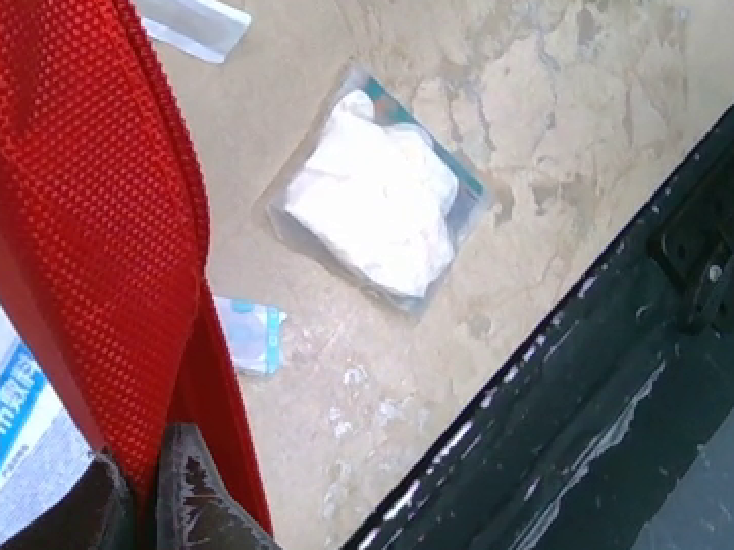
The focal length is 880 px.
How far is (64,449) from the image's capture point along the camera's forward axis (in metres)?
0.32

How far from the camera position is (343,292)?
0.41 metres

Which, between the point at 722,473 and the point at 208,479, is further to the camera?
the point at 722,473

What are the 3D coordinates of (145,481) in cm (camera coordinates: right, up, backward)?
(-3.0, -2.8, -11.3)

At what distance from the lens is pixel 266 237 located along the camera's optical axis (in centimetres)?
39.6

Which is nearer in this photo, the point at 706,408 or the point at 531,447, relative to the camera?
the point at 531,447

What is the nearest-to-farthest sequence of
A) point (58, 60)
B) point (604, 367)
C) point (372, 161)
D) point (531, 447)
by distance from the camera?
point (58, 60), point (372, 161), point (531, 447), point (604, 367)

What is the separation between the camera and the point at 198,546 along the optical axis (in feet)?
0.30

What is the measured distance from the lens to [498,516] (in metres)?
0.44

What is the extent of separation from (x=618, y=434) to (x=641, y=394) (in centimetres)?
2.7

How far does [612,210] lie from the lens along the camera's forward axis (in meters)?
0.51

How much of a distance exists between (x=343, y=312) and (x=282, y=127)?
0.09 meters

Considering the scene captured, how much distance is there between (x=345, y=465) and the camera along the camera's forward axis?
40.3 centimetres

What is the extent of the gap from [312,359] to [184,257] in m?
0.29

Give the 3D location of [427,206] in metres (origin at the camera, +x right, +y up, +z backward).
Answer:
(0.026, 0.032, -0.426)

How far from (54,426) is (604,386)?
28.7 cm

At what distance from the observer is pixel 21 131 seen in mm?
90

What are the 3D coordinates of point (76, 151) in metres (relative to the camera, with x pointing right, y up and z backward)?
(-0.033, 0.014, -0.096)

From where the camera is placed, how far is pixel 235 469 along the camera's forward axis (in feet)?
0.47

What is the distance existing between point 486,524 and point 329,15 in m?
0.26

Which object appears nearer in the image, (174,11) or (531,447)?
(174,11)

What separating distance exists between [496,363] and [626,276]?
0.320ft

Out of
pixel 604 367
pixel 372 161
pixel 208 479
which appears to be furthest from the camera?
pixel 604 367
